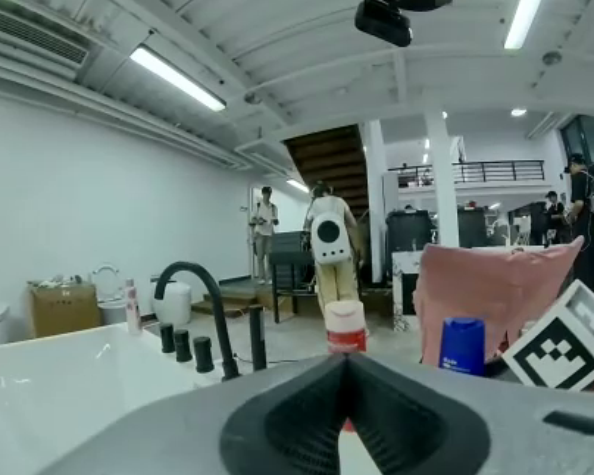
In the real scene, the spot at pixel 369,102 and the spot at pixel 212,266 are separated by 3.82 m, point to point.
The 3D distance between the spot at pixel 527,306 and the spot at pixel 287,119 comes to 3.59 m.
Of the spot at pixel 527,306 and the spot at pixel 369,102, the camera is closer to the spot at pixel 527,306.
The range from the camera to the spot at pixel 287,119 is 3.26 m.
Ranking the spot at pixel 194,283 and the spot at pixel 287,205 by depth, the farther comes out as the spot at pixel 287,205.
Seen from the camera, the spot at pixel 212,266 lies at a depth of 4.13 m.
